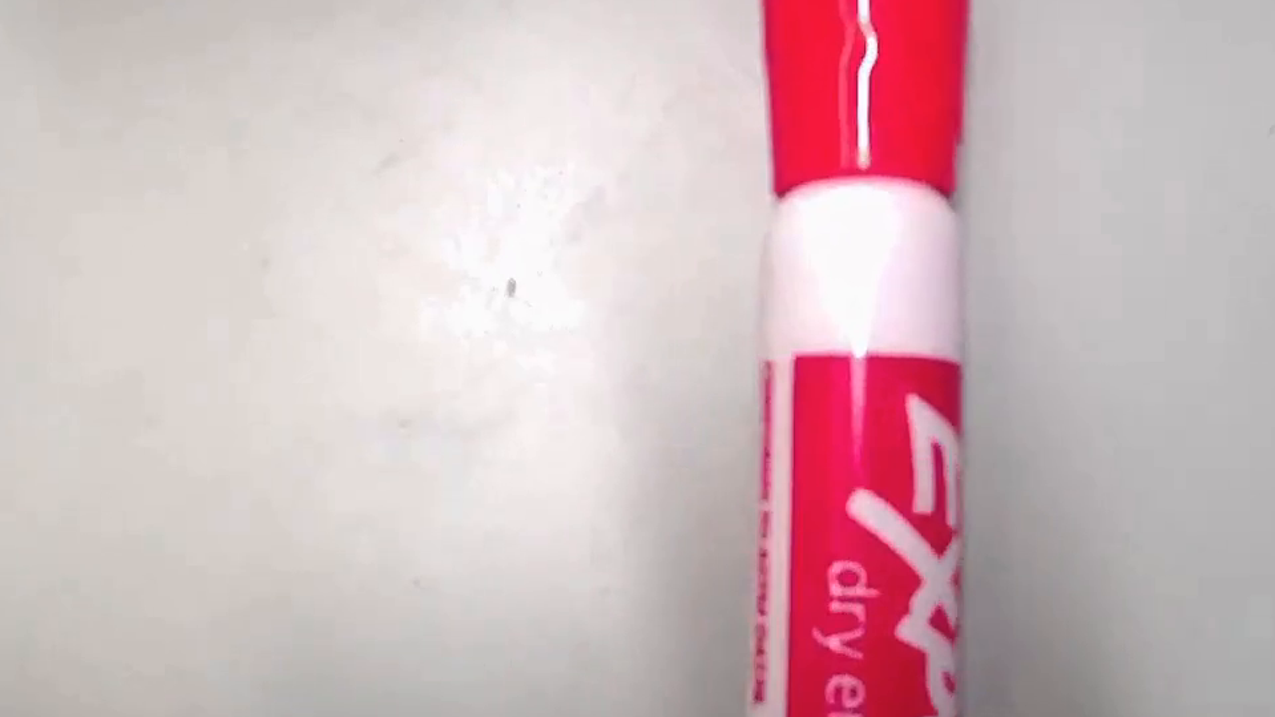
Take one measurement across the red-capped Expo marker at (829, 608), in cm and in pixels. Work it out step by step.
True span ≈ 1.6 cm
Opposite edges: (754, 606), (960, 613)
Span in the image = √((960 − 754)² + (613 − 606)²) = 206 px
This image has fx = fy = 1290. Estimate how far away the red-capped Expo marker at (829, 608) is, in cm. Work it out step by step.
Distance = focal length × true span / span in the image = 1290 × 1.6 / 206 = 10.0 cm
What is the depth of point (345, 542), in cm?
11.9
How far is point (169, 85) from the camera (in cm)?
12.3
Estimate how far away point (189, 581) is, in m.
0.12
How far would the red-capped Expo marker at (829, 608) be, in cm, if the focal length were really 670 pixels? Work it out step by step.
Distance = focal length × true span / span in the image = 670 × 1.6 / 206 = 5.2 cm
